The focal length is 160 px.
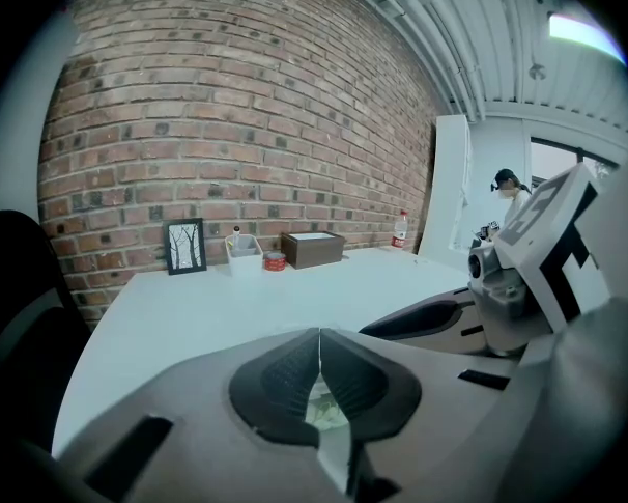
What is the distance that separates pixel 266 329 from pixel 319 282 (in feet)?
0.674

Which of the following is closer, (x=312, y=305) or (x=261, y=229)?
(x=312, y=305)

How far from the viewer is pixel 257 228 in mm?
501

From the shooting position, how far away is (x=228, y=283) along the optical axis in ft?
1.193

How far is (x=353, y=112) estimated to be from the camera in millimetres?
546

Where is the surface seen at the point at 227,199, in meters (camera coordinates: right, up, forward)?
(-0.257, 0.154, 0.421)

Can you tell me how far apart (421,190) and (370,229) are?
73.8 centimetres

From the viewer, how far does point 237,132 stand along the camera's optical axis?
369mm

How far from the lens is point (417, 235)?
127.5 centimetres

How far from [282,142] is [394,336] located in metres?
0.573

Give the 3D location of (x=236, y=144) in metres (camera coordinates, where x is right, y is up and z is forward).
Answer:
(-0.228, 0.313, 0.382)

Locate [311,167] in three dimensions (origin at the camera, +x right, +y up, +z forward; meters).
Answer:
(-0.011, 0.310, 0.536)

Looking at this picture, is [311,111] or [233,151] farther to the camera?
[311,111]

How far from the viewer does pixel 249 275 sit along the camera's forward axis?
402mm

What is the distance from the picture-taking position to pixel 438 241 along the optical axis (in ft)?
3.589

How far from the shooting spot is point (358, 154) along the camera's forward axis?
631 millimetres

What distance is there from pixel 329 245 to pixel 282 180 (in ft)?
0.886

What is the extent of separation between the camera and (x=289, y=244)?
19.78 inches

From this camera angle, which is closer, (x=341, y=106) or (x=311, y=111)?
(x=311, y=111)

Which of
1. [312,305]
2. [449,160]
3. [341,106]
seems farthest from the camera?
[449,160]

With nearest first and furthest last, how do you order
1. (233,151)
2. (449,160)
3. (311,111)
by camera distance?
(233,151) → (311,111) → (449,160)

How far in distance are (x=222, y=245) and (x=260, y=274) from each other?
6.31 inches

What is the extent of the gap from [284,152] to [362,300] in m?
0.506
